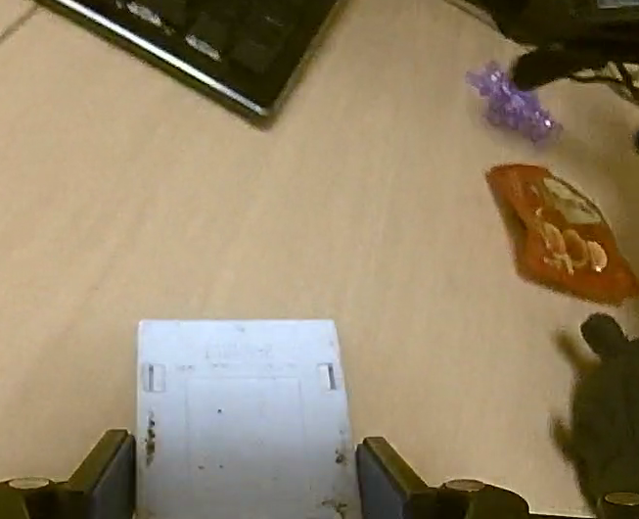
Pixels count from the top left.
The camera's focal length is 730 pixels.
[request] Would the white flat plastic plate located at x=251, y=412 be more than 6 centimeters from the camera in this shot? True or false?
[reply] true
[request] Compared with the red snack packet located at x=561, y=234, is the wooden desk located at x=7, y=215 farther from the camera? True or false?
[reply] false
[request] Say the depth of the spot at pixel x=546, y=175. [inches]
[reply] Somewhere near 14.3 inches.
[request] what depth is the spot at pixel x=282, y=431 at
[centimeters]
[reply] Depth: 14.8 centimeters.
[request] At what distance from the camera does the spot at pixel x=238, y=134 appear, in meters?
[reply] Roughly 0.291 meters from the viewpoint.
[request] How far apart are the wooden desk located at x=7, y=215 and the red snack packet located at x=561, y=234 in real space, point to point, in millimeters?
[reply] It comes to 243 millimeters.
